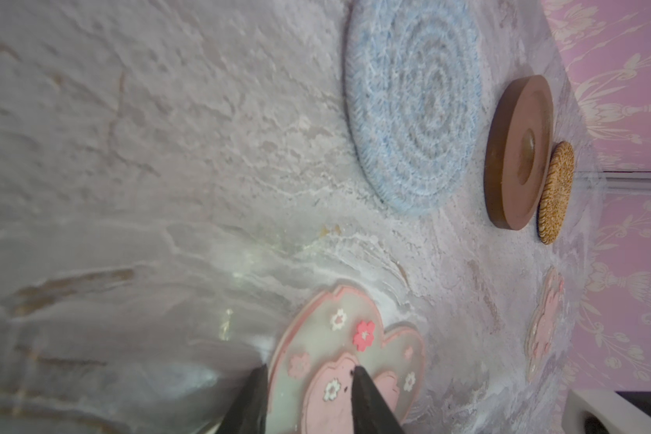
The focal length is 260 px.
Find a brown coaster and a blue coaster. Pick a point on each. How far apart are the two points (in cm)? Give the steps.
Brown coaster: pixel (556, 194), depth ≈ 29.1 cm
Blue coaster: pixel (412, 79), depth ≈ 11.4 cm
Offset in the image plane ≈ 23.0 cm
Depth offset = 29.1 - 11.4 = 17.7 cm
Total distance = sqrt(offset in the image plane^2 + depth offset^2) = sqrt(23.0^2 + 17.7^2) = 29.0 cm
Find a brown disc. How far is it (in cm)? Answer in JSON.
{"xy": [517, 160], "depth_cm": 19.8}
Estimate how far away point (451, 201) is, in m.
0.165
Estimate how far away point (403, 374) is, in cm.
15.8
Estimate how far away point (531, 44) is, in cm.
20.4
